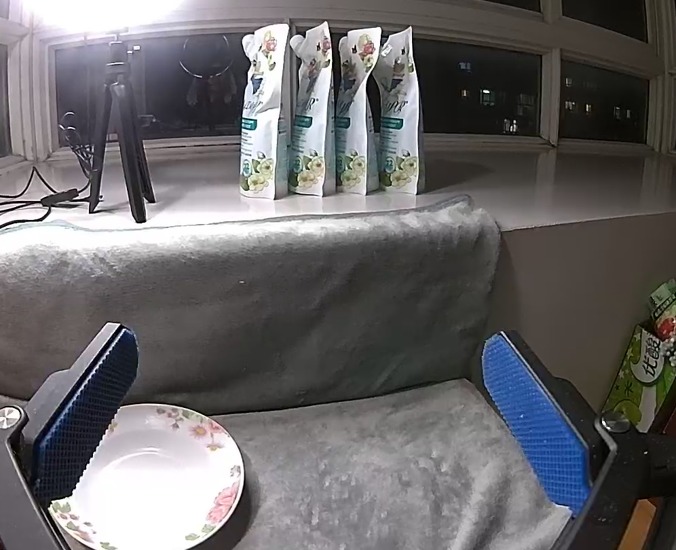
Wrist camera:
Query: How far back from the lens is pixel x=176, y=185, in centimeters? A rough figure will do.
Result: From the lens, pixel x=176, y=185 is about 60 centimeters away.
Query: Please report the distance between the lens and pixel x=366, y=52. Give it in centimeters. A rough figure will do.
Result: Seen from the camera, pixel x=366, y=52 lies at a depth of 48 centimeters.
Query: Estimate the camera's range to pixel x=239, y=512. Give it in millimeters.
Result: The distance from the camera to pixel x=239, y=512 is 306 millimeters.
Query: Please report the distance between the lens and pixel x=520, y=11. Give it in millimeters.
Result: Relative to the camera, pixel x=520, y=11 sits at a depth of 1077 millimeters.
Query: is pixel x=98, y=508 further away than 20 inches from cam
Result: no
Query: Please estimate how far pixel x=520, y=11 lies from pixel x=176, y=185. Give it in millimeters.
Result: The estimated distance from pixel x=176, y=185 to pixel x=520, y=11 is 1216 millimeters.
